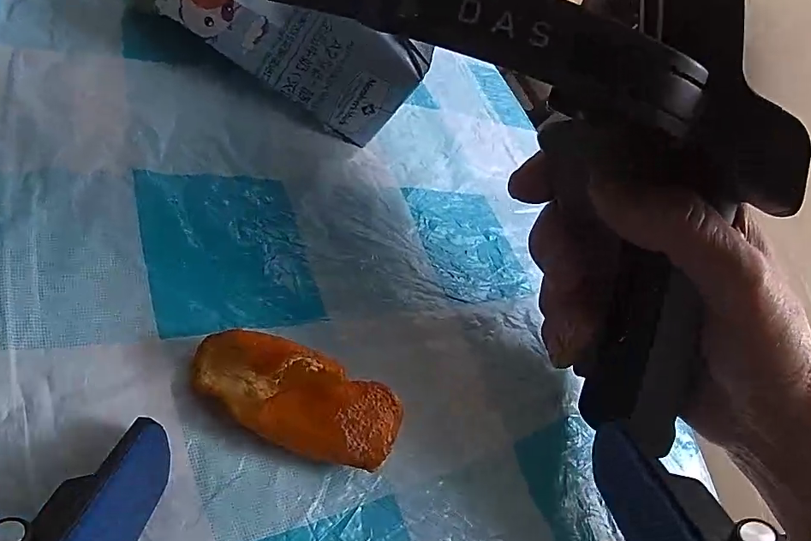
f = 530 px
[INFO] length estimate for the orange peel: 5.6 cm
